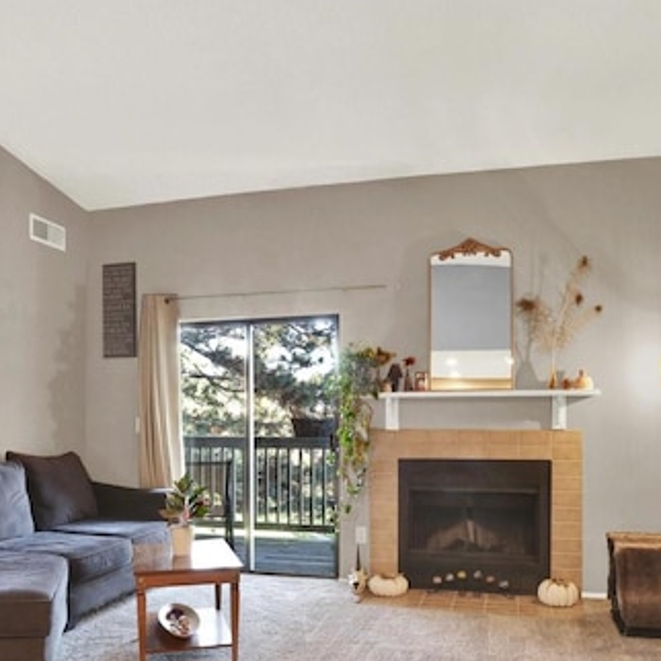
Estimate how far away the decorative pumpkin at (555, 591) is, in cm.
402.0
